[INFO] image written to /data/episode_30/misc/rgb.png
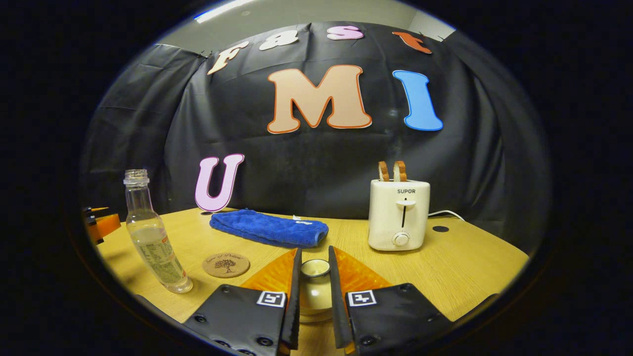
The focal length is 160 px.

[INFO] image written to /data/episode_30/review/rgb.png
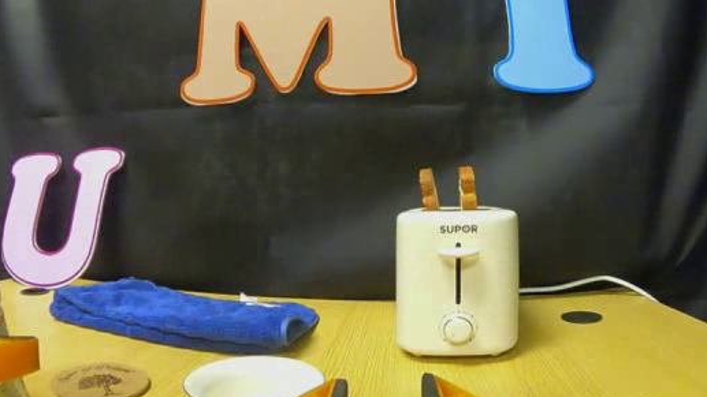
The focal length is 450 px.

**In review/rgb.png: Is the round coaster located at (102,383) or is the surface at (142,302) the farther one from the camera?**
The surface at (142,302).

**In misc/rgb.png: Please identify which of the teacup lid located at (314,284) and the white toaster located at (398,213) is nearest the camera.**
The teacup lid.

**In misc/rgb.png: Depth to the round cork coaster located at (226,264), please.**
9.0 inches.

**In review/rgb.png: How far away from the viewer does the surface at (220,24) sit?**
27.1 inches.

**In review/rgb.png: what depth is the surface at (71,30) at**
30.0 inches.

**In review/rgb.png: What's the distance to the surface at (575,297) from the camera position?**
25.5 inches.

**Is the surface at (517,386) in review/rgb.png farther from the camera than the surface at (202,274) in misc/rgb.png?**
Yes.

